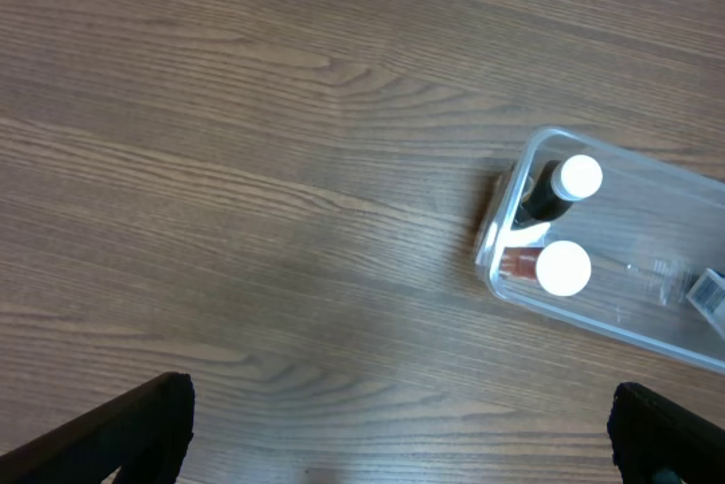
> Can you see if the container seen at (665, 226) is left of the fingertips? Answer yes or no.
No.
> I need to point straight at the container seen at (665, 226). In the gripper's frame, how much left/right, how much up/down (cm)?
25.8 cm right, then 9.9 cm down.
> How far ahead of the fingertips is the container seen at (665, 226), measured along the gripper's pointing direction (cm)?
31.7 cm.
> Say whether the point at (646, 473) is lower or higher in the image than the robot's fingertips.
Lower.
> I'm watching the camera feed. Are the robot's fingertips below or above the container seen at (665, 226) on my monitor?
Below.
